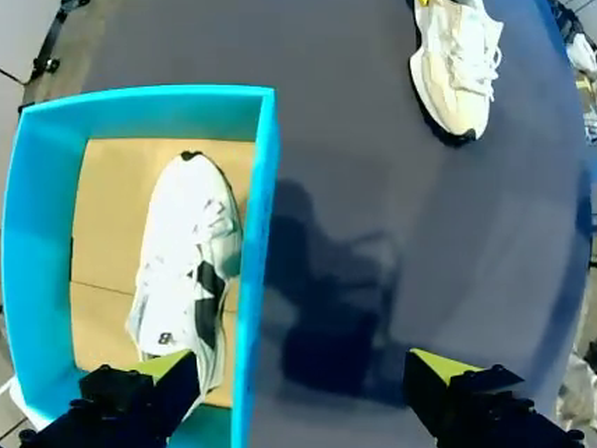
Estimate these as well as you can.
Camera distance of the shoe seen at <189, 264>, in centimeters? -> 26.9
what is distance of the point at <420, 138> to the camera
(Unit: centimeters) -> 37.0
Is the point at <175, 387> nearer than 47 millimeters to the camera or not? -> No.
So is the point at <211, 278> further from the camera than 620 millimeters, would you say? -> No.
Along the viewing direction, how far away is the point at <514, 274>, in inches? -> 14.6
